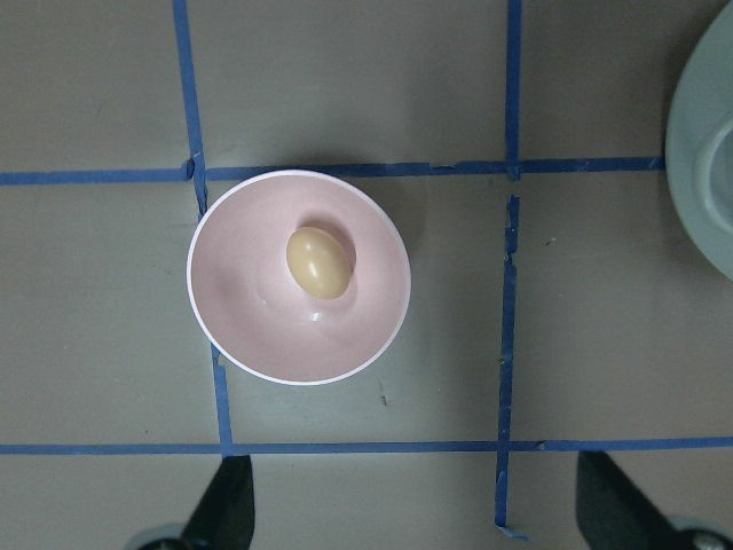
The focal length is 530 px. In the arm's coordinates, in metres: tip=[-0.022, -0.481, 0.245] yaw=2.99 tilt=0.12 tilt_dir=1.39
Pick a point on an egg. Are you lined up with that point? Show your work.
Egg: at (318, 266)
Spot straight below the gripper: (389, 282)
Offset right in the image ≈ -0.051 m
Offset up in the image ≈ 0.011 m
Image right, in the arm's axes = (cos(yaw), sin(yaw)) = (cos(2.99), sin(2.99)) = (-0.989, 0.151)
Image up, in the arm's axes = (-sin(yaw), cos(yaw)) = (-0.151, -0.989)
Move = offset right * image right + offset up * image up = -0.051 * (-0.989, 0.151) + 0.011 * (-0.151, -0.989) = (0.049, -0.019) m
Goal = tip + move = (-0.022, -0.481) + (0.049, -0.019) = (0.027, -0.500) m
Length of the move = sqrt(0.049^2 + (-0.019)^2) = 0.053 m
Lined up (within 0.02 m)? 0.053 >= 0.02, so no
